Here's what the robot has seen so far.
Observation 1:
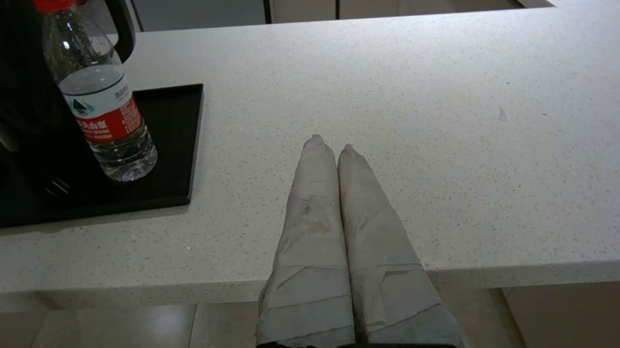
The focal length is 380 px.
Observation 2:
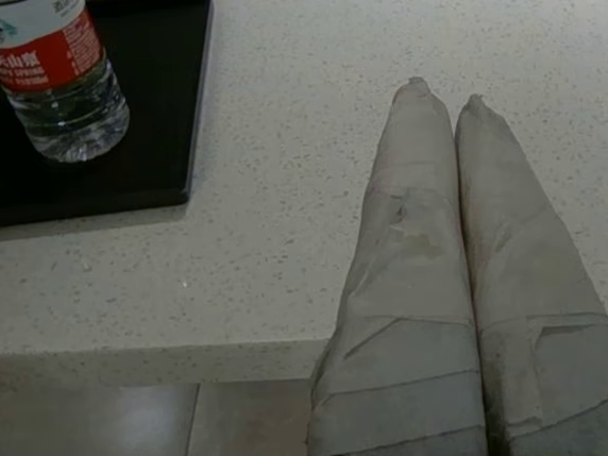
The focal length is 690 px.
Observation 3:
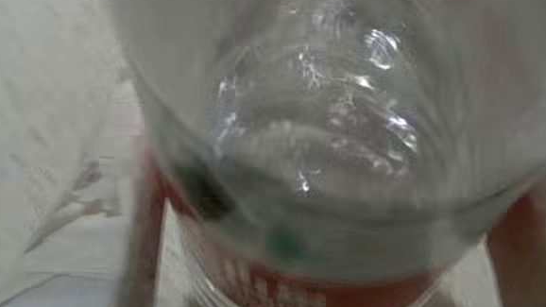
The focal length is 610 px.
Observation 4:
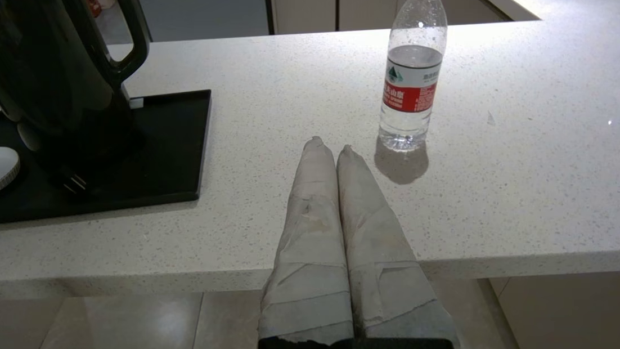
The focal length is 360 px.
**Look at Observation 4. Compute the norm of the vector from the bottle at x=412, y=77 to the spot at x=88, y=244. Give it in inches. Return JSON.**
{"answer_in": 15.9}

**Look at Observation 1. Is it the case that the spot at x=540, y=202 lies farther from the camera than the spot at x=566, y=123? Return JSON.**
{"answer": false}

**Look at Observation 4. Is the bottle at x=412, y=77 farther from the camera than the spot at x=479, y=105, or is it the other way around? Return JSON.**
{"answer": "spot at x=479, y=105"}

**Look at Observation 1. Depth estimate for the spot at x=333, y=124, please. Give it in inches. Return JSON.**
{"answer_in": 20.4}

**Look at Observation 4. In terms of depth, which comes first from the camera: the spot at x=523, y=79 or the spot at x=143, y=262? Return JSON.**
{"answer": "spot at x=143, y=262"}

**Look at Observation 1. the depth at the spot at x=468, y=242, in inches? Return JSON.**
{"answer_in": 14.5}

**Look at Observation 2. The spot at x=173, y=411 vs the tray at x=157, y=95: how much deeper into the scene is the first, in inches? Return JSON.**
{"answer_in": 31.4}

